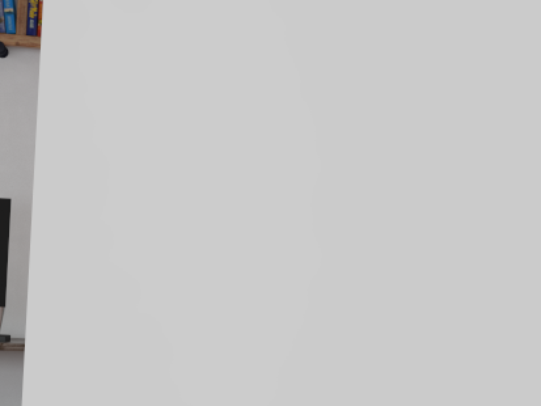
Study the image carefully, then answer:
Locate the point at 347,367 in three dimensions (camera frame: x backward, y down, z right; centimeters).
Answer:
(-115, 16, 8)

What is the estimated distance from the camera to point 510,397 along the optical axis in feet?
3.82

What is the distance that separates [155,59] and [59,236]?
191 mm

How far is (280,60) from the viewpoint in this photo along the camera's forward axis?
3.78 feet

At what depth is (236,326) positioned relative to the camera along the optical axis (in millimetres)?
1138

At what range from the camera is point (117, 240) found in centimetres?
113

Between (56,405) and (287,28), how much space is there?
0.42 metres

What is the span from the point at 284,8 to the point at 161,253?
10.5 inches

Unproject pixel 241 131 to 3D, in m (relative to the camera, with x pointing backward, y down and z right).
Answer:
(-1.15, -0.07, -0.03)

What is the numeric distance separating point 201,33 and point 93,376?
13.5 inches

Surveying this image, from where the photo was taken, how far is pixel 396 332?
1.15m

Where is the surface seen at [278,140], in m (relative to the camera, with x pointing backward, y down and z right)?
(-1.15, -0.06, 0.01)

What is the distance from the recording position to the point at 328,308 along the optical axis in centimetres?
115

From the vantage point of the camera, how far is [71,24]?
113 centimetres

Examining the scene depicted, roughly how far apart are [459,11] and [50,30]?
1.31 feet

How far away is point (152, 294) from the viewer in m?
1.13

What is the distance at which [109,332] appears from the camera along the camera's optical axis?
1.13 m

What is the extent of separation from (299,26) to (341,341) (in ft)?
1.03
